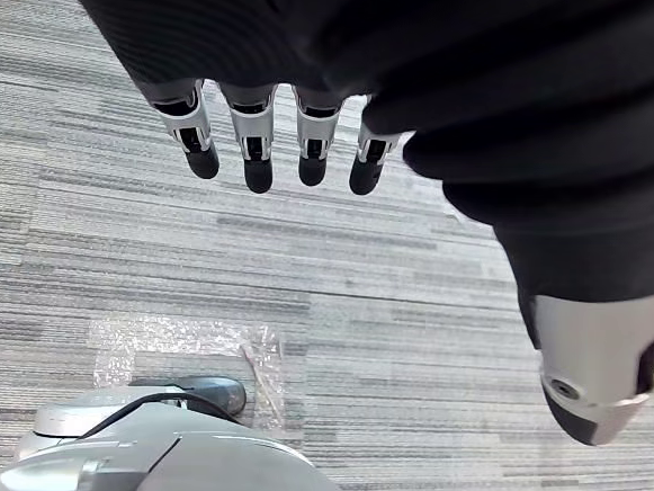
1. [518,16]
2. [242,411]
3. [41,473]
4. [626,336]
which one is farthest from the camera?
[242,411]

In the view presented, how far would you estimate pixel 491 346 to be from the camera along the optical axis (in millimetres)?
681

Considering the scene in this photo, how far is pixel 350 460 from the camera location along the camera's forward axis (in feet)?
1.877

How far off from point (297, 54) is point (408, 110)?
0.024m

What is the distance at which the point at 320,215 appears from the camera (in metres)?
0.651

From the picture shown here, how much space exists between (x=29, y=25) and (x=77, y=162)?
274 mm

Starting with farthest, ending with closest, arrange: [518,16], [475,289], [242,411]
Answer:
[475,289], [242,411], [518,16]

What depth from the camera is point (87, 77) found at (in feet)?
1.968

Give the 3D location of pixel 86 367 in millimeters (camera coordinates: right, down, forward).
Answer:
(-360, 183, 506)

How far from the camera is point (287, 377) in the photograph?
22.59 inches

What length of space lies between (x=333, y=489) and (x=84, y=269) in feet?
1.835

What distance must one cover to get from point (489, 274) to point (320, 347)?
39.1cm

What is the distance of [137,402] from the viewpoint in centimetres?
33.6

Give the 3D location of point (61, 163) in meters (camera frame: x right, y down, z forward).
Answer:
(-0.435, -0.133, 0.559)

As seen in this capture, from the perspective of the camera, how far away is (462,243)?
0.715 metres

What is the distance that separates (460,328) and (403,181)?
12.54 inches

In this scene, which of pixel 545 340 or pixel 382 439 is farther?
pixel 382 439

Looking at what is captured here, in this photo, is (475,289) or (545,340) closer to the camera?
(545,340)

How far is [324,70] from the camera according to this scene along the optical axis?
6.4cm

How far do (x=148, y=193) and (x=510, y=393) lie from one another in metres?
0.775

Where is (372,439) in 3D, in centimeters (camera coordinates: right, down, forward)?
(7.9, 33.9, 58.7)

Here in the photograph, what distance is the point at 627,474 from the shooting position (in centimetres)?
69.8

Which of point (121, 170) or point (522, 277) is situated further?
point (121, 170)
